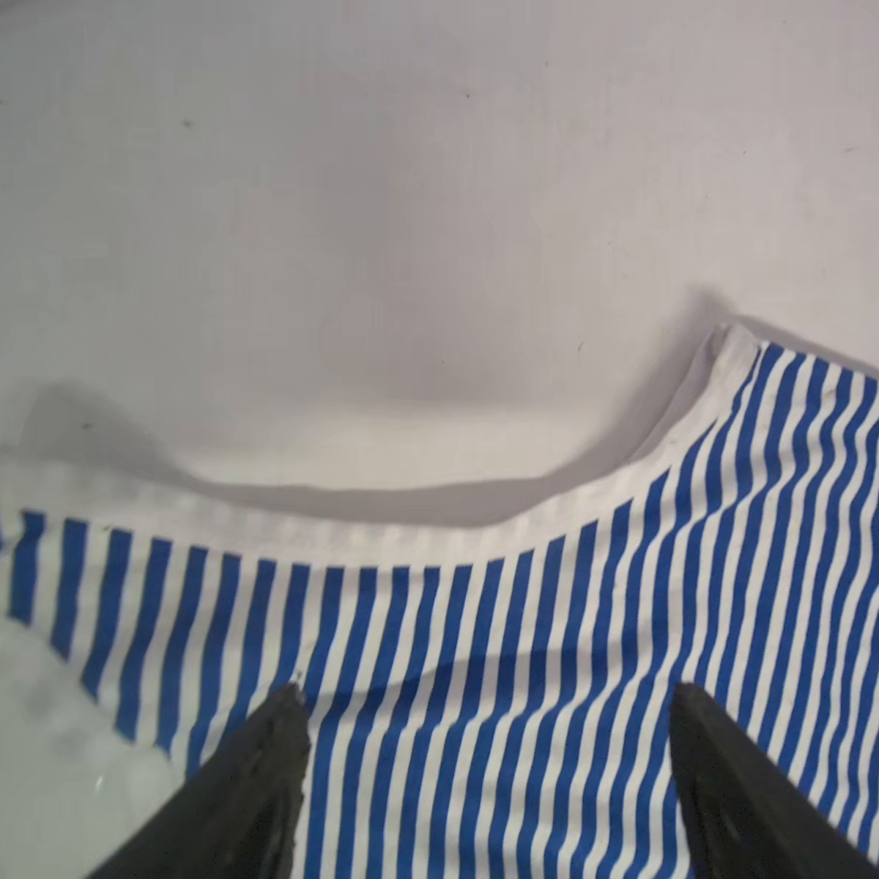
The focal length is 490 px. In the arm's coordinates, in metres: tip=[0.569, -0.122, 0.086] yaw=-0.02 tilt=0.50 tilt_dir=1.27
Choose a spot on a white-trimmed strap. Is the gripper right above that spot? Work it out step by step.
White-trimmed strap: at (273, 525)
Spot straight below the gripper: (470, 610)
Error right in the picture ≈ -0.058 m
Error up in the picture ≈ 0.026 m
Picture right, in the arm's axes = (cos(yaw), sin(yaw)) = (cos(-0.02), sin(-0.02)) = (1.000, -0.020)
Picture up, in the arm's axes = (-sin(yaw), cos(yaw)) = (0.020, 1.000)
Move = error right × picture right + error up × picture up = -0.058 × (1.000, -0.020) + 0.026 × (0.020, 1.000) = (-0.057, 0.027) m
Target = tip + move = (0.569, -0.122) + (-0.057, 0.027) = (0.512, -0.095) m
Distance to move = √((-0.057)² + 0.027²) = 0.063 m
Lined up (within 0.02 m)? 0.063 ≥ 0.02, so no
